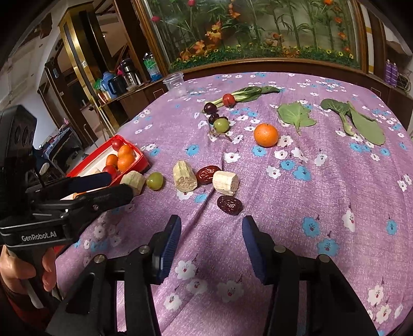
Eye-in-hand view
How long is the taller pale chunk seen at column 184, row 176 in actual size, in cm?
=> 4.3 cm.
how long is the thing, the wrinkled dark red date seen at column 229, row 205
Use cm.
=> 2.8 cm.
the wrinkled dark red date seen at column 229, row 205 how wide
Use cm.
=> 1.9 cm.
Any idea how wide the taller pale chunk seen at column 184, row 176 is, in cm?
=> 2.6 cm.
